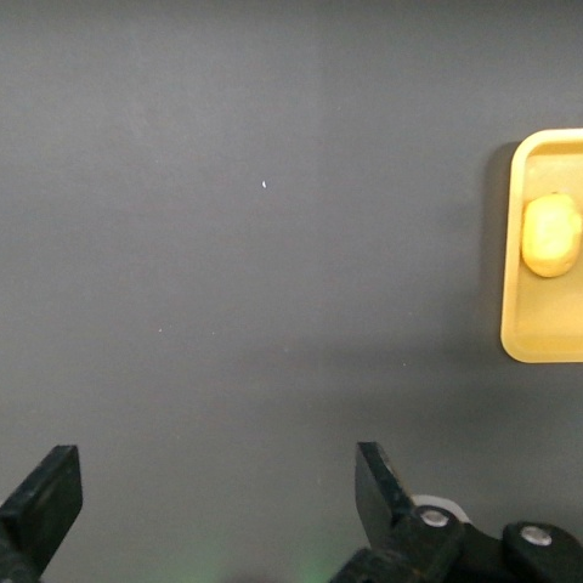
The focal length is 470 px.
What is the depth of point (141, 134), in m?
0.553
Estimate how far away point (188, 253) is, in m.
0.579
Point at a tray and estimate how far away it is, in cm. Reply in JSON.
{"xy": [575, 345], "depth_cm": 57.3}
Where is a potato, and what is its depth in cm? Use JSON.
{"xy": [553, 235], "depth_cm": 51.0}
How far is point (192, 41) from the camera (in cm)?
53.0
